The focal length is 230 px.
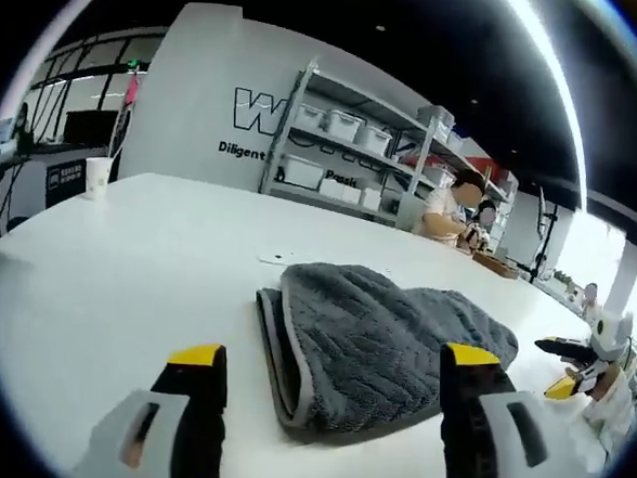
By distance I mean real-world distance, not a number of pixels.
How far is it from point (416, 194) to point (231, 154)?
2.487m

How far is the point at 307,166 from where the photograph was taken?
218.8cm

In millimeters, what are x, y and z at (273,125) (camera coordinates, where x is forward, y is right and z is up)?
(2285, -508, 1257)

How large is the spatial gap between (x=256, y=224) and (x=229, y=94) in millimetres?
2283

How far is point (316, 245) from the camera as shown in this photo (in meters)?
0.470

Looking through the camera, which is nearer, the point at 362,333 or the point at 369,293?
the point at 362,333

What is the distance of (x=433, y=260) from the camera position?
711mm

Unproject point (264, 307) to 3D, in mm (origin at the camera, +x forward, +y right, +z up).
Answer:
(197, -49, -61)

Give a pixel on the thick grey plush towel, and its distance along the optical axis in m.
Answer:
(377, 335), 0.176 m

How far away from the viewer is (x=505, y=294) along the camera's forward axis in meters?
0.587

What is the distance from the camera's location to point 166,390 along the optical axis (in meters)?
0.063

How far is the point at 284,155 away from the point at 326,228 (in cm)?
183.7

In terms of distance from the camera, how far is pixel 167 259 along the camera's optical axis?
0.236 metres

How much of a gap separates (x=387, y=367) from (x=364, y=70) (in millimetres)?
3200

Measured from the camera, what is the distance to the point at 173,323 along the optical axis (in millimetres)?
153

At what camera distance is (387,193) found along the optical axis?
9.743 ft

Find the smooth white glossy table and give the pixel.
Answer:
(111, 269)

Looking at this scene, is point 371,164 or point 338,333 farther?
point 371,164

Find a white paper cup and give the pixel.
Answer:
[96, 178]

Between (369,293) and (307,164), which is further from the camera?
(307,164)

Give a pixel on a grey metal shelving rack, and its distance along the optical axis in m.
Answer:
(353, 149), 2.027 m
